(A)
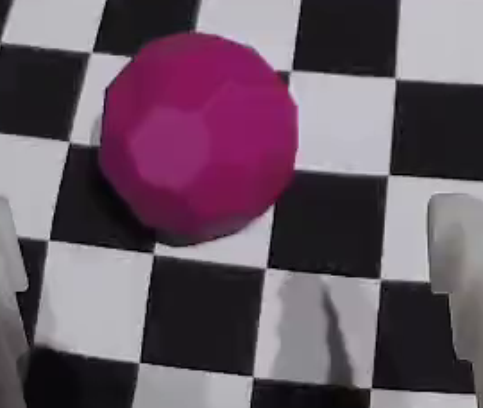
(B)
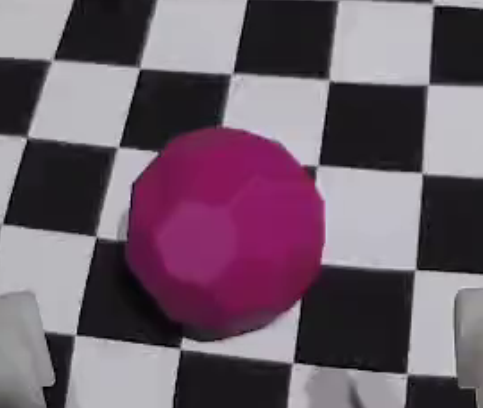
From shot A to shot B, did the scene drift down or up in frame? down
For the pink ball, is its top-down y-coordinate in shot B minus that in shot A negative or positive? positive
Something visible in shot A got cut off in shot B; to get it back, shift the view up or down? down
